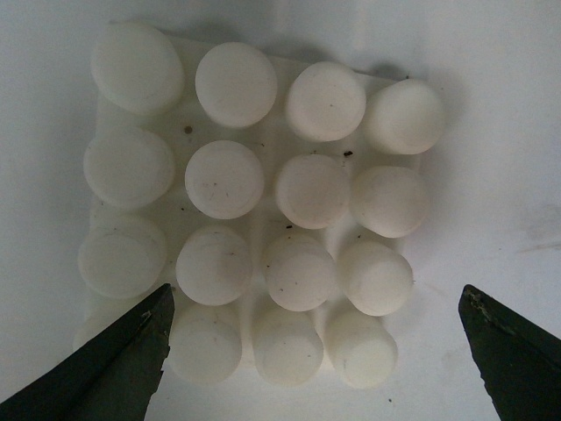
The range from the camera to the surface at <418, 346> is 164 millimeters.
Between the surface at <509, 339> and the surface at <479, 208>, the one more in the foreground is the surface at <509, 339>.
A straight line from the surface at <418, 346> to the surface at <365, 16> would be 147 millimeters long.
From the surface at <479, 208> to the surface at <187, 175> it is 130 millimeters.
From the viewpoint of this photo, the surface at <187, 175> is 119 millimeters away.
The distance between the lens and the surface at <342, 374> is 137 millimeters.
